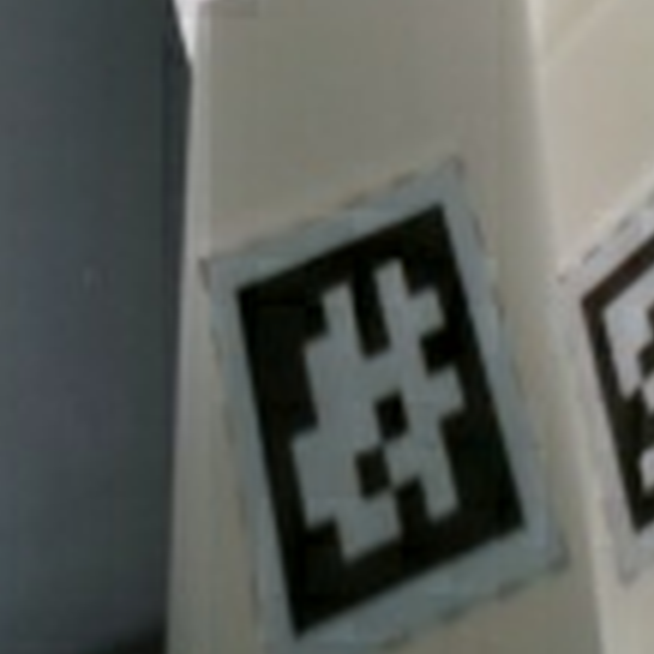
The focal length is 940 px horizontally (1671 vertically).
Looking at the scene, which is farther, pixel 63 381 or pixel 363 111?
pixel 63 381

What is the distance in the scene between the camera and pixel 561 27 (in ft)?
0.480

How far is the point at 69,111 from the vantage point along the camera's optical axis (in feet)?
0.573

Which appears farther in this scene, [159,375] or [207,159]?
[159,375]

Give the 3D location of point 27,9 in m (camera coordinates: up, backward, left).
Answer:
(0.031, -0.165, 0.052)

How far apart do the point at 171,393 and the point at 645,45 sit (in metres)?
0.112

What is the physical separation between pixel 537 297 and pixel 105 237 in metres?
0.123

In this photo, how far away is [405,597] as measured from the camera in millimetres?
75

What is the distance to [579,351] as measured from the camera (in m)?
0.132

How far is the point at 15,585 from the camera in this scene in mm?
232

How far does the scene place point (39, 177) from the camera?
181mm

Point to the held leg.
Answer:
(369, 465)

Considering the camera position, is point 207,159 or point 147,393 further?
point 147,393

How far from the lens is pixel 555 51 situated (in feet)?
0.477

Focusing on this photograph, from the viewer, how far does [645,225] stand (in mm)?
129

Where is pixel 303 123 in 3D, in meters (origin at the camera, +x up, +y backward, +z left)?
(0.011, -0.087, 0.002)

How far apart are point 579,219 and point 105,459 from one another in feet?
0.395
